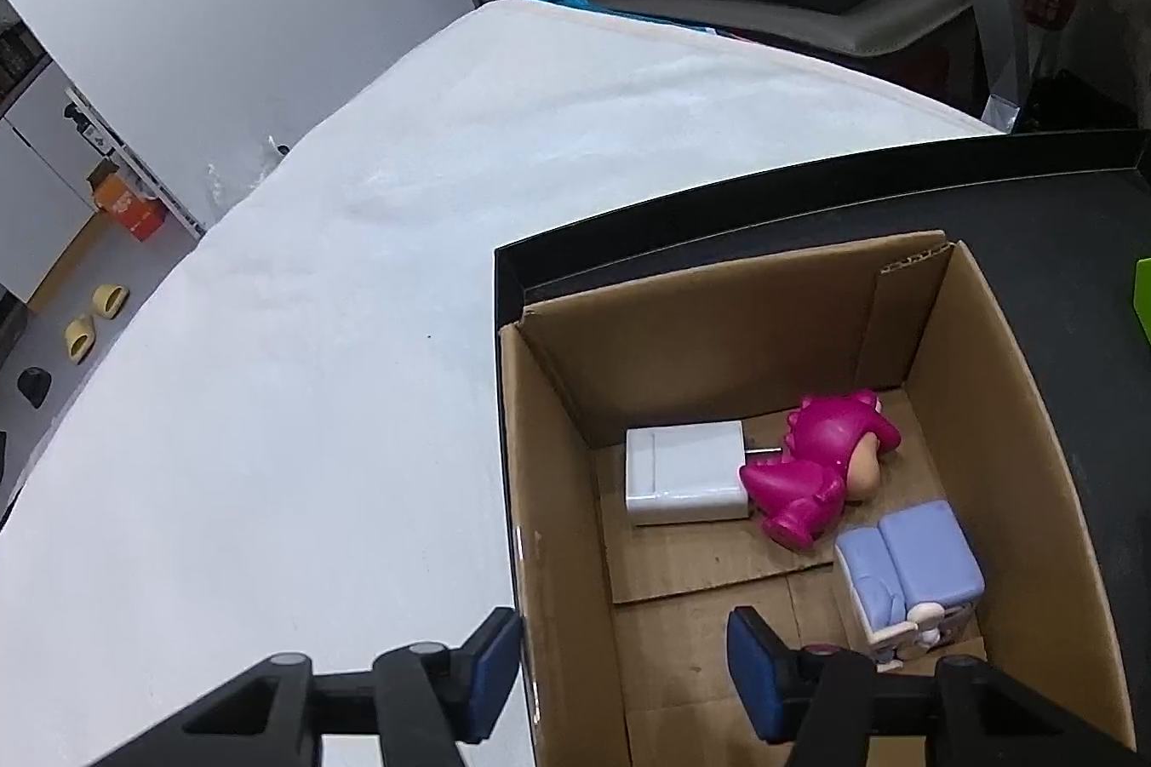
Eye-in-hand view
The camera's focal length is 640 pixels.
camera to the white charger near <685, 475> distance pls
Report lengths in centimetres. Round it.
24 cm, roughly.
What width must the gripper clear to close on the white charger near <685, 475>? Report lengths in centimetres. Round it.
Just about 4 cm.
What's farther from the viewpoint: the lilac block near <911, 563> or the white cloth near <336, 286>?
The white cloth sits farther back.
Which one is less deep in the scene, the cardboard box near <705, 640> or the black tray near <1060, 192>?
The cardboard box is closer.
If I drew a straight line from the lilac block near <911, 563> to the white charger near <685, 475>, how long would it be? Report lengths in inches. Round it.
It's about 4 in.
